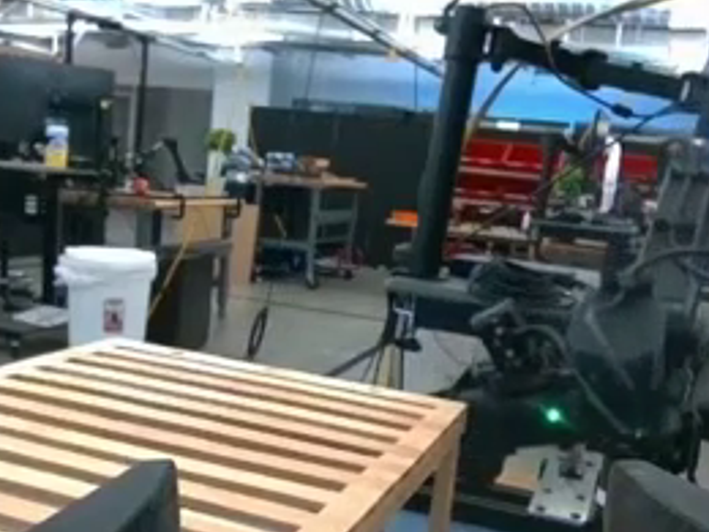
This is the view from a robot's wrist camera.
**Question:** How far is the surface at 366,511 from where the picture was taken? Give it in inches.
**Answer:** 13.8

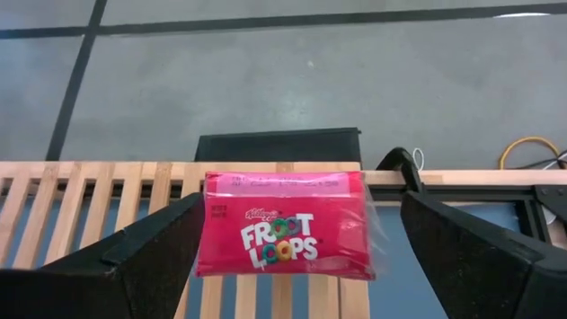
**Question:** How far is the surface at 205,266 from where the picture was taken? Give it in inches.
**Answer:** 4.7

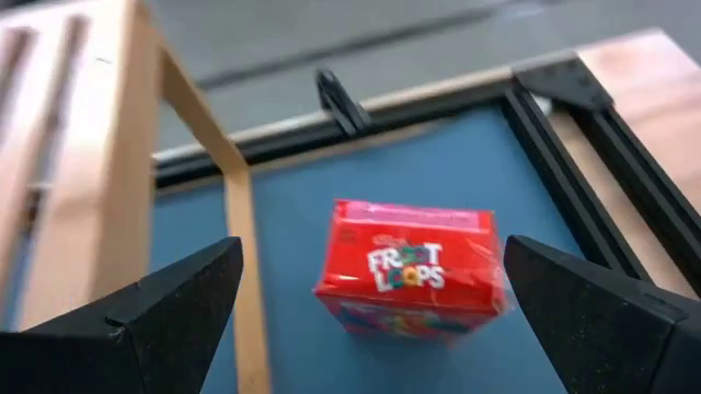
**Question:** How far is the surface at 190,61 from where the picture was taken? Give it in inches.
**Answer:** 68.1

